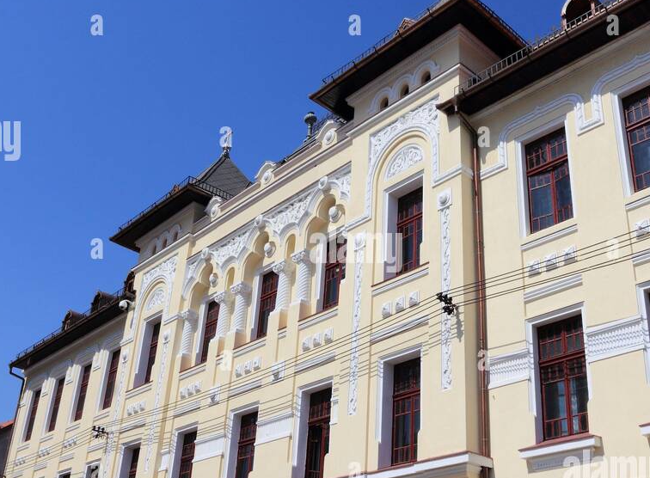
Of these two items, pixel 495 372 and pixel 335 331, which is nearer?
pixel 495 372

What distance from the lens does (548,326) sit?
45.3 feet

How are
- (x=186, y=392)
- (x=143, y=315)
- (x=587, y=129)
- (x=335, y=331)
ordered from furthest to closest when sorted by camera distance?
(x=143, y=315) → (x=186, y=392) → (x=335, y=331) → (x=587, y=129)

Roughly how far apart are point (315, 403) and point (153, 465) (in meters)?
6.88

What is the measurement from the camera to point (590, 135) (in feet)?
47.2

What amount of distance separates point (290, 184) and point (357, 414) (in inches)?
320

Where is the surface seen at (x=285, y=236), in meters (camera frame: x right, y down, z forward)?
(-1.11, -0.05, 21.18)

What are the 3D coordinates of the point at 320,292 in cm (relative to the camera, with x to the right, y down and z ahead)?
(-12, 142, 1941)

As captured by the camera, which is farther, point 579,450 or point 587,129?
point 587,129

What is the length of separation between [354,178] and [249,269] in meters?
5.10

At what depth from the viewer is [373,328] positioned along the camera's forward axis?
16.7 metres

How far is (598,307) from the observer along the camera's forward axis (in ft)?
42.0

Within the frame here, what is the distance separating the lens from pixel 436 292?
51.2ft

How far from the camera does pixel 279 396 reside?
61.4ft

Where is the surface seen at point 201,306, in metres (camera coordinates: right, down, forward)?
(-4.04, 2.22, 24.36)

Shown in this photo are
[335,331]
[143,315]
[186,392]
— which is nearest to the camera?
[335,331]

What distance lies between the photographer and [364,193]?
18.6 metres

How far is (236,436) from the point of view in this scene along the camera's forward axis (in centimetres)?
1997

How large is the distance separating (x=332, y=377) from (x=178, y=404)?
23.8 feet

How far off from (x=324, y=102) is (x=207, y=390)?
8.96 meters

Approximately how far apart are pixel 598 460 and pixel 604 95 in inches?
279

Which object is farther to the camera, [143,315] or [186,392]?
[143,315]

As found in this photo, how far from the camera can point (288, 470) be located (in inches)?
684
